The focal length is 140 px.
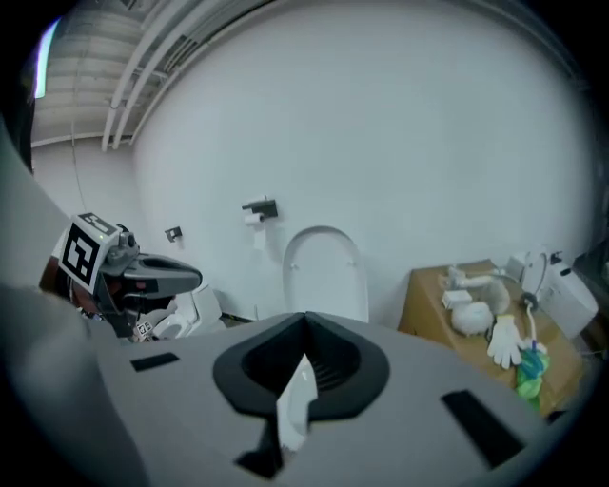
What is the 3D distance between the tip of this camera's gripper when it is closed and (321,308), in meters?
0.60

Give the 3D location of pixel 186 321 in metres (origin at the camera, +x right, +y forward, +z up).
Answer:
(-0.926, 0.834, -0.619)

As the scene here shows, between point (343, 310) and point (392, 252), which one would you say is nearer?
point (343, 310)

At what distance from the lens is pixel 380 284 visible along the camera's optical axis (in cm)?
74.9

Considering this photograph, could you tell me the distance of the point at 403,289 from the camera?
71.4 cm

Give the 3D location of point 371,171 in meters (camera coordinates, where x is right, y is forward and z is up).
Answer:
(0.301, 0.581, 0.318)

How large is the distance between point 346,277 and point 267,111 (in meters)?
0.93

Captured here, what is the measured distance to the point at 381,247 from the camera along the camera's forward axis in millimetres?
683

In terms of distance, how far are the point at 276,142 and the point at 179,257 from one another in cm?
158.5

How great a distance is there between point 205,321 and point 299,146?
1.35 metres

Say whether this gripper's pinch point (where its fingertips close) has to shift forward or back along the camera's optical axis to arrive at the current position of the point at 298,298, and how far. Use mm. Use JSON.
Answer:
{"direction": "forward", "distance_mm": 541}

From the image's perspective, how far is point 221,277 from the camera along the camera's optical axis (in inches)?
44.90

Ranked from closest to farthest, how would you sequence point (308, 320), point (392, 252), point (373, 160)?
point (308, 320) → point (373, 160) → point (392, 252)

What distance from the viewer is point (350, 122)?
525mm

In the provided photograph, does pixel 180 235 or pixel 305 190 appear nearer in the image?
pixel 305 190

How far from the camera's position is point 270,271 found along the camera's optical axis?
939 millimetres

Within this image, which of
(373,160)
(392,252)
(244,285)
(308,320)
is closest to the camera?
(308,320)

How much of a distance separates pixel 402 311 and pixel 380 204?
0.68 meters

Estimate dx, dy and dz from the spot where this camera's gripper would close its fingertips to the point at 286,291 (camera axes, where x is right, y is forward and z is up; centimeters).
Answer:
(-8.0, 54.5, -18.4)

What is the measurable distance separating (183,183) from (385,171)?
1.45m

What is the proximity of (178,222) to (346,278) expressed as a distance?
154.0cm

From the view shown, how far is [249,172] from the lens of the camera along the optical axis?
2.459 ft

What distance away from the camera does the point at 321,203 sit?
0.70m

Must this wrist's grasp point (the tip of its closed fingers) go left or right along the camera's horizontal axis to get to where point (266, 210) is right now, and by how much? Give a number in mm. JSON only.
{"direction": "left", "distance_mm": 202}

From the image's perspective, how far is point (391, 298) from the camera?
2.474 ft

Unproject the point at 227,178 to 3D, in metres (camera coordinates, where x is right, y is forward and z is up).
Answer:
(-0.492, 0.802, 0.401)

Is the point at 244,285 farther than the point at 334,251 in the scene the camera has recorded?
Yes
